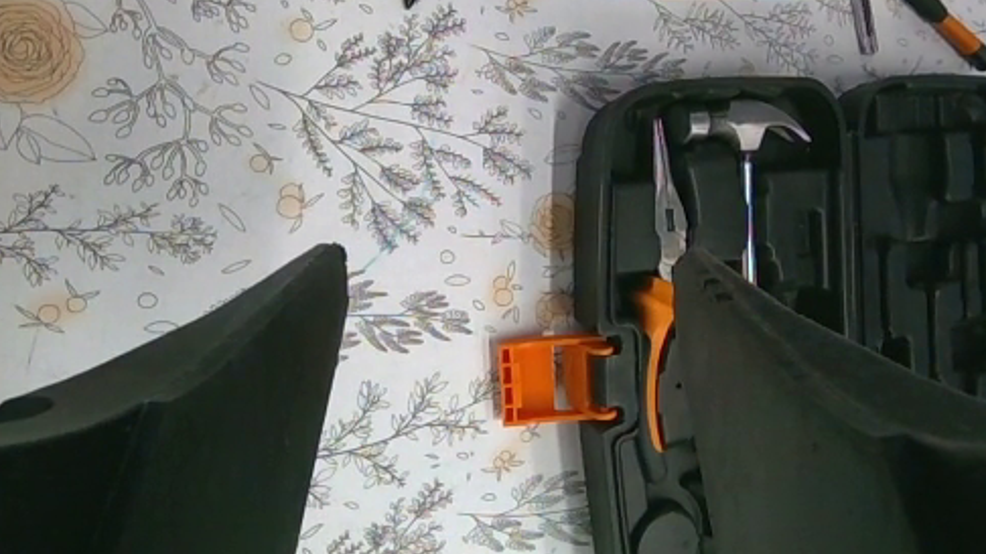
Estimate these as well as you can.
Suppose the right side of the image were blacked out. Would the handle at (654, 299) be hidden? yes
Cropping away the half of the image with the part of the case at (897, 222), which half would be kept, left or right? left
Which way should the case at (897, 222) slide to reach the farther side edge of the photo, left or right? left
